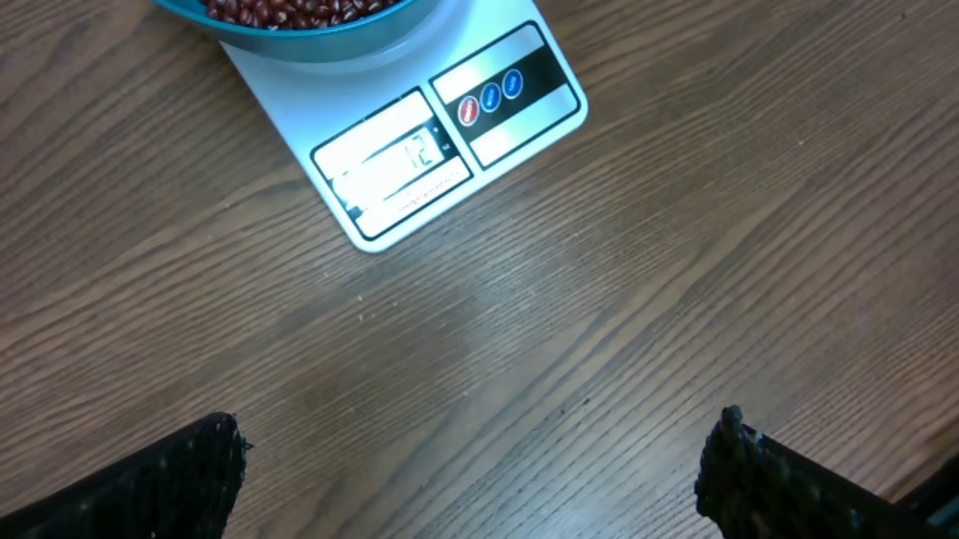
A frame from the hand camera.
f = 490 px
Pointing the fingers straight at the scale near <408, 122> calls for a shift of 3.8 cm left and 3.0 cm up.
The vertical component of the blue bowl near <334, 44>'s offset from the gripper axis, in the wrist image, is 6.8 cm up.
From the viewpoint of this photo, the scale near <408, 122> is 25.7 cm away.
With respect to the gripper tips, the lateral displacement of the blue bowl near <334, 44> is 6.0 cm left.
For the fingertips to be even with the blue bowl near <334, 44>, the arm must advance 15.2 cm.
